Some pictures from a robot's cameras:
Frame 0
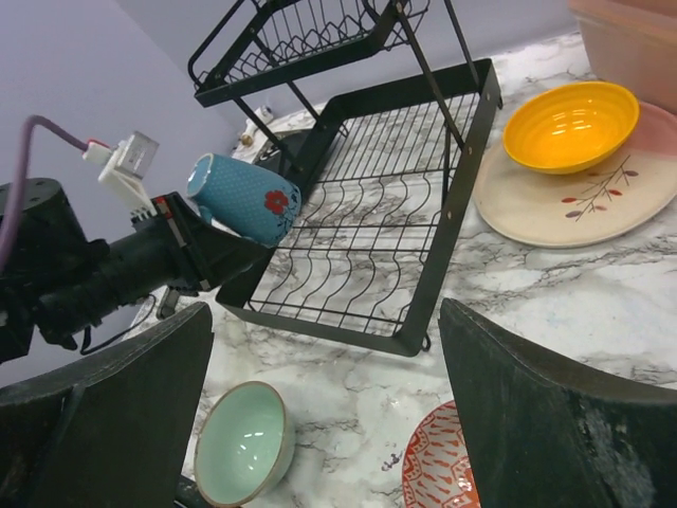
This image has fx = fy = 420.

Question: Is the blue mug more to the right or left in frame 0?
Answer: Left.

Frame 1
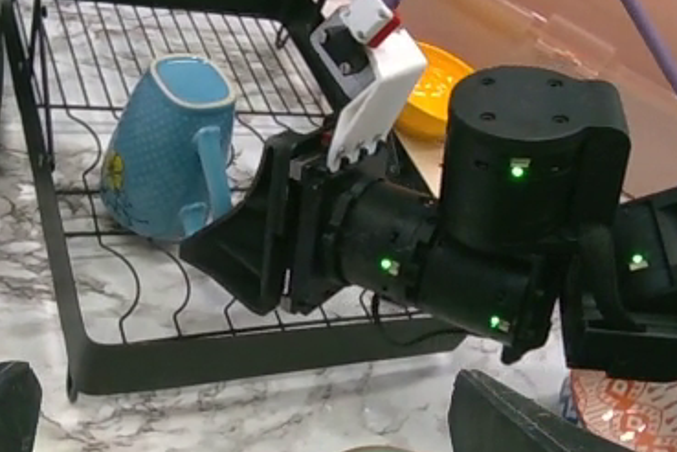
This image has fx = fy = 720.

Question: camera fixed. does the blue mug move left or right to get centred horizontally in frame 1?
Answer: Right.

